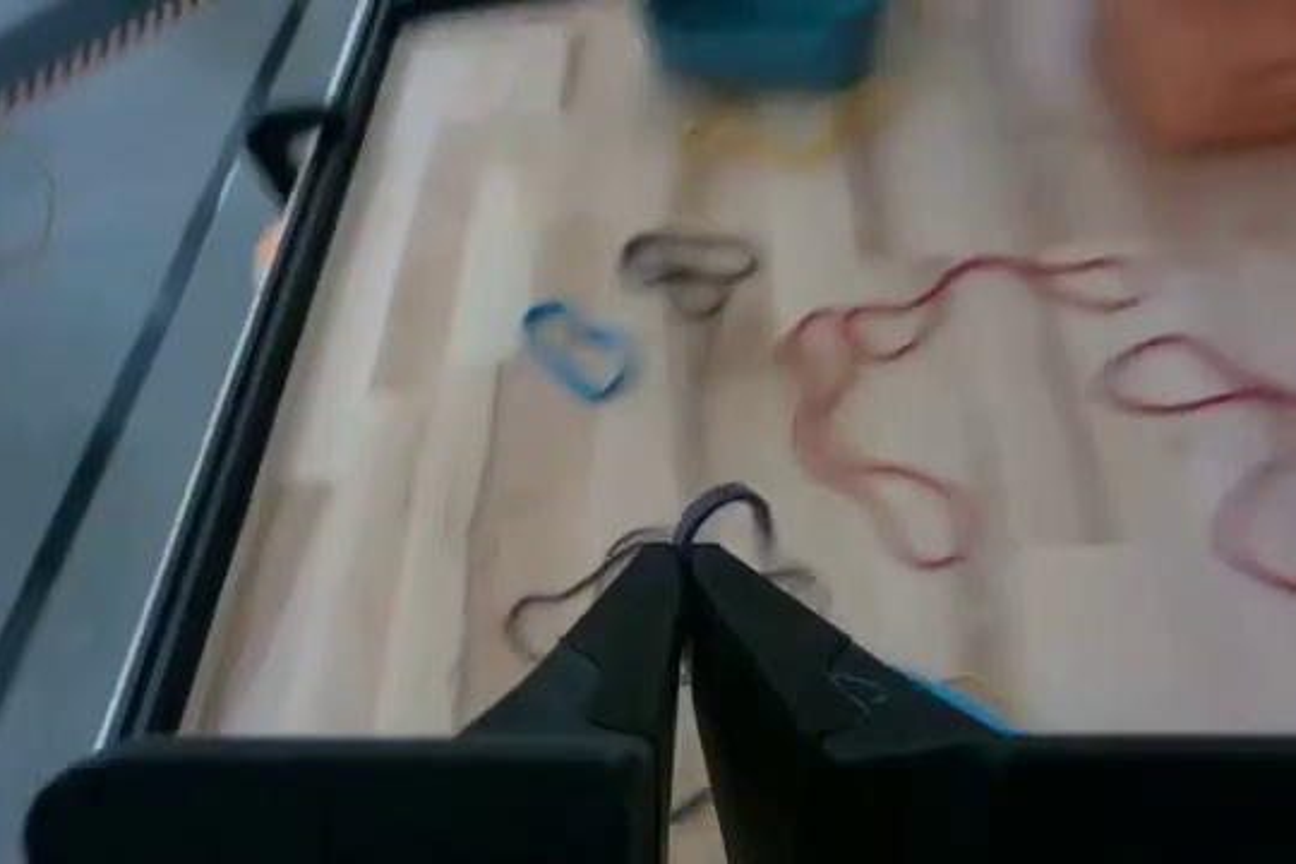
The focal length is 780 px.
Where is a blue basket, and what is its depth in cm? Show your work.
Pixel: (735, 44)
Edges: (656, 44), (874, 44)
Size in the image = 874 - 656 = 218 px
Actual size ≈ 12.6 cm
Distance from the camera = focal length × actual size / size in the image = 780 × 12.6 / 218 = 45.1 cm
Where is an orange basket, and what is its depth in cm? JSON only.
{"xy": [1225, 70], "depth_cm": 34.8}
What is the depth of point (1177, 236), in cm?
36.9
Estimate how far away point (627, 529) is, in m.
0.354
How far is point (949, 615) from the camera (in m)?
0.307
